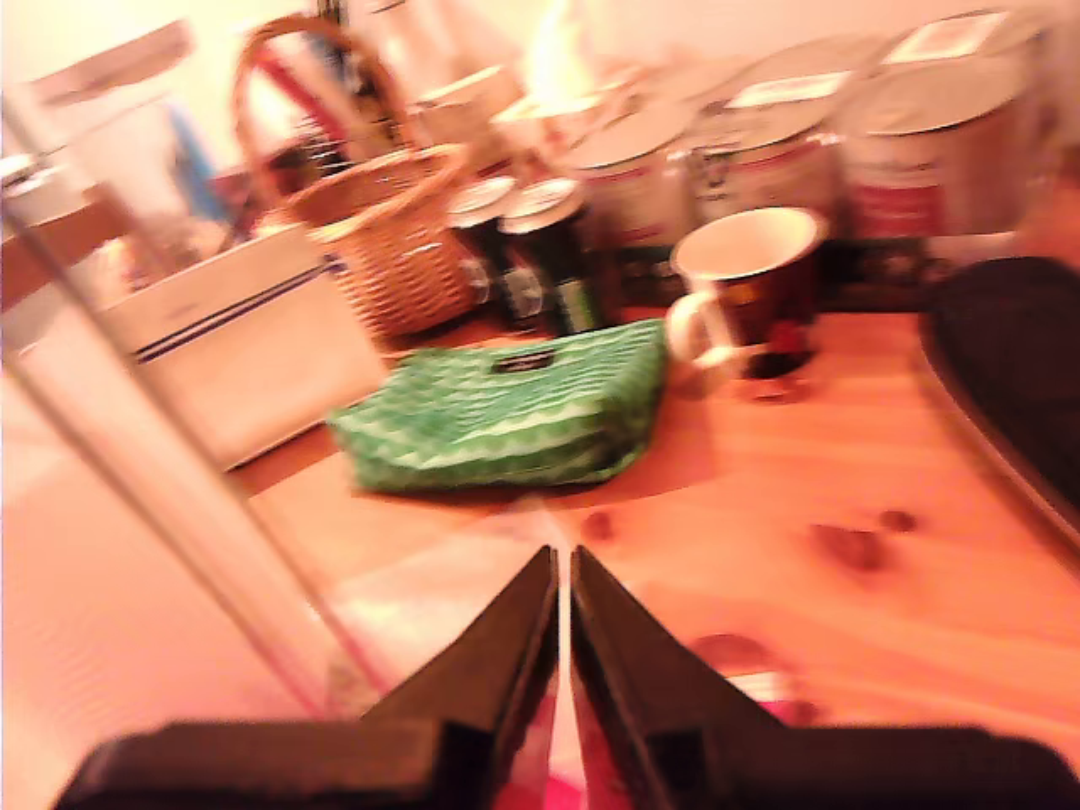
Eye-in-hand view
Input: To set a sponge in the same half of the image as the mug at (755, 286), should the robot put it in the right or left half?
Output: Right.
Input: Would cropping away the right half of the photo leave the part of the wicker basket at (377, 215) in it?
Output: Yes.
